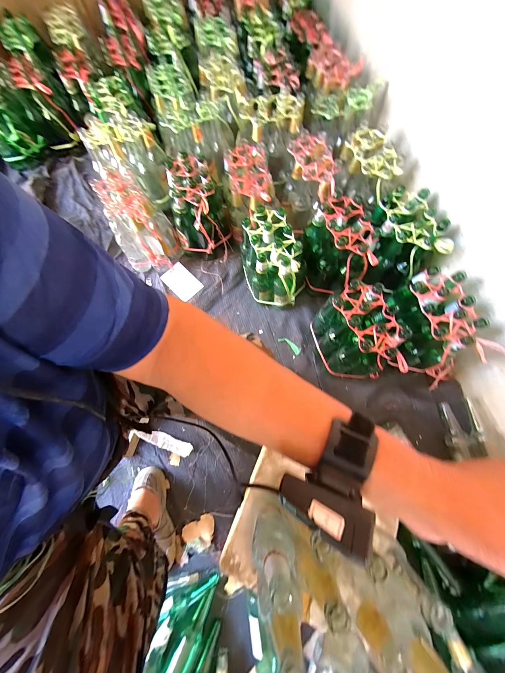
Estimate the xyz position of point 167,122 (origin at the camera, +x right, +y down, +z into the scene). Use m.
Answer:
(-0.284, -0.714, 0.763)

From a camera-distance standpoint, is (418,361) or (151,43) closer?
(418,361)

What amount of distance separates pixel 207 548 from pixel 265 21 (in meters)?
1.851

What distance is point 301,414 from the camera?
0.200 metres

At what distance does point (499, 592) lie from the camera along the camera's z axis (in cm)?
55.6

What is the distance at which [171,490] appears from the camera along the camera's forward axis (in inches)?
28.49

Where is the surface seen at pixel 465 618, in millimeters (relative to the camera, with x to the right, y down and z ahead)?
(540, 716, 580)

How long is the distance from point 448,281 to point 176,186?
0.878 m

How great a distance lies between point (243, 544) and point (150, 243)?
0.926 m

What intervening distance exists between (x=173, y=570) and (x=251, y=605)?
0.231m

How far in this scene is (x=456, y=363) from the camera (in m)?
0.727

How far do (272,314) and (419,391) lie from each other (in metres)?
0.571

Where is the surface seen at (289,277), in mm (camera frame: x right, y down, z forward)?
(116, -185, 717)

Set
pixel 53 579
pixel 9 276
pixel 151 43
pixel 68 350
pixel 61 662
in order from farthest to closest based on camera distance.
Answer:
pixel 151 43, pixel 53 579, pixel 61 662, pixel 68 350, pixel 9 276

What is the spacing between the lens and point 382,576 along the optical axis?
26.8cm

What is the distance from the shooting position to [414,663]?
0.280 meters

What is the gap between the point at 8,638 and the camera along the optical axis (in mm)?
265

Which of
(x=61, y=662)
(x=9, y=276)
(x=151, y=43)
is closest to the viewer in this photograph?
(x=9, y=276)

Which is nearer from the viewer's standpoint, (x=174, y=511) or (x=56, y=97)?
(x=174, y=511)

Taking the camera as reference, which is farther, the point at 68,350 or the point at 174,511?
the point at 174,511

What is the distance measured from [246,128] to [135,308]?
1.006 m

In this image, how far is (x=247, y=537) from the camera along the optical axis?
47.5cm

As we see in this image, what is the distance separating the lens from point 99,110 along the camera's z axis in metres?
0.794
